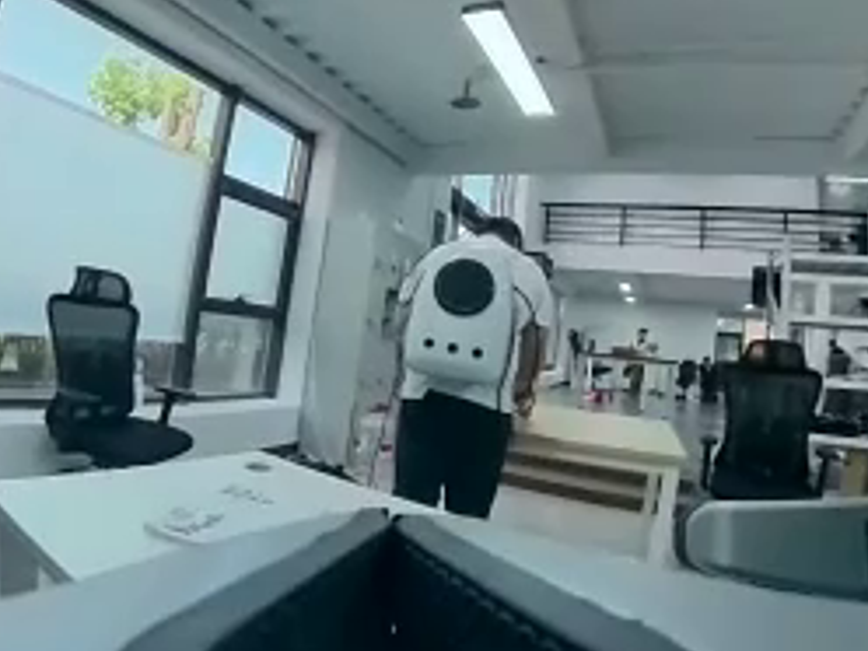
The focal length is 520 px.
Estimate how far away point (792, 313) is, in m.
3.10
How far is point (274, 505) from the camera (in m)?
0.79
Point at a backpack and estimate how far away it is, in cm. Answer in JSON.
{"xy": [467, 302], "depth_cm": 156.7}
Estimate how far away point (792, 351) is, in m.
2.32
